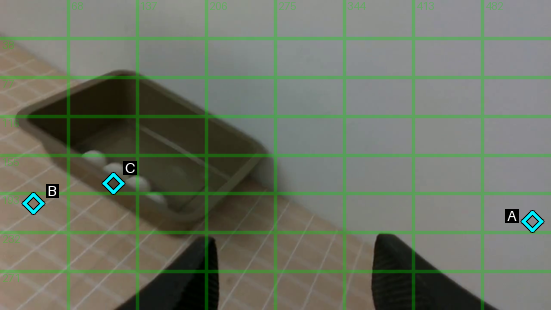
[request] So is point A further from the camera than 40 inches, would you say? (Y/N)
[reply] N.
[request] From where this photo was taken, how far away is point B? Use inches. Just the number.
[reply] 21.4
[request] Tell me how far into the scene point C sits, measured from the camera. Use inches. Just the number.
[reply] 19.7
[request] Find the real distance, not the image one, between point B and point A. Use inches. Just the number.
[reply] 26.8
